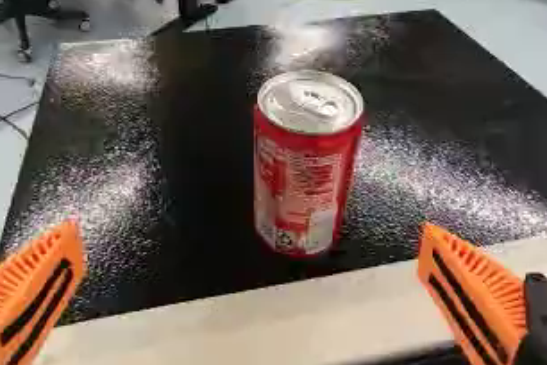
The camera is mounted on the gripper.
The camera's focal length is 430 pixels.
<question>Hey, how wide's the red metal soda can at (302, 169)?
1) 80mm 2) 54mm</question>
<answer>2)</answer>
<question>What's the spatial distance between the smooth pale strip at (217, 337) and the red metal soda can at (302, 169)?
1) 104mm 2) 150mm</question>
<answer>1)</answer>
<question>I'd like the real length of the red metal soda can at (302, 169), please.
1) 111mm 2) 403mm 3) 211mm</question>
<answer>1)</answer>
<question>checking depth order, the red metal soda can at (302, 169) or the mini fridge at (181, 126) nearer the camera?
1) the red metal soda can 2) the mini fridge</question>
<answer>1)</answer>
